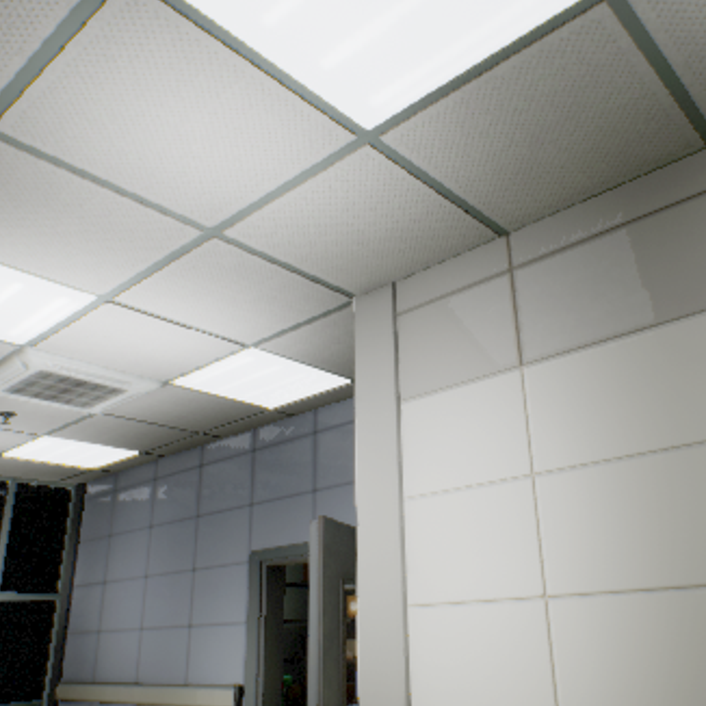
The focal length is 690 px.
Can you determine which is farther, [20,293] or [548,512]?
[20,293]

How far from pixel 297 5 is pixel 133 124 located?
2.79 ft

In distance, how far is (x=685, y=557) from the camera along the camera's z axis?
2393 millimetres

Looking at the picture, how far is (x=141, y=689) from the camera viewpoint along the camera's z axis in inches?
258

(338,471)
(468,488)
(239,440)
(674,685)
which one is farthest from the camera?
(239,440)

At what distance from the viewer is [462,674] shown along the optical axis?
9.56ft

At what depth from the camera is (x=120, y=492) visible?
7919 mm

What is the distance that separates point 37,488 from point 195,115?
694 cm

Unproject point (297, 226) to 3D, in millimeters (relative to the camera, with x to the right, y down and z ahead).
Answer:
(-243, -592, 3286)

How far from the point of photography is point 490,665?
283cm

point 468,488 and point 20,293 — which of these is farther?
point 20,293

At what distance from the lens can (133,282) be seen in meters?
3.84

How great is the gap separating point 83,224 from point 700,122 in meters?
2.68

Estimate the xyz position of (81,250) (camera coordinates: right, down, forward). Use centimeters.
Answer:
(-130, -50, 350)

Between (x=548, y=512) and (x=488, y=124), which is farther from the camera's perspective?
(x=548, y=512)

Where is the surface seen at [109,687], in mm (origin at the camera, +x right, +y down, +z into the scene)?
(-2327, 3250, 6948)

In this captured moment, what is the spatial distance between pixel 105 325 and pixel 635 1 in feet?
11.1

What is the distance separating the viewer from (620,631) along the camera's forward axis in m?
2.49

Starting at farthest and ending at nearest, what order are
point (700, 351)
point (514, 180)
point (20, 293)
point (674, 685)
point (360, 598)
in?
point (20, 293)
point (360, 598)
point (514, 180)
point (700, 351)
point (674, 685)

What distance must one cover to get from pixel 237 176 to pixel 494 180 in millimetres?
1086

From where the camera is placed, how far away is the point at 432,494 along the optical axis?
129 inches

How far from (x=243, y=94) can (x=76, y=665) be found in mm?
7078

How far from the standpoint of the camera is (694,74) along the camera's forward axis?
2347 millimetres
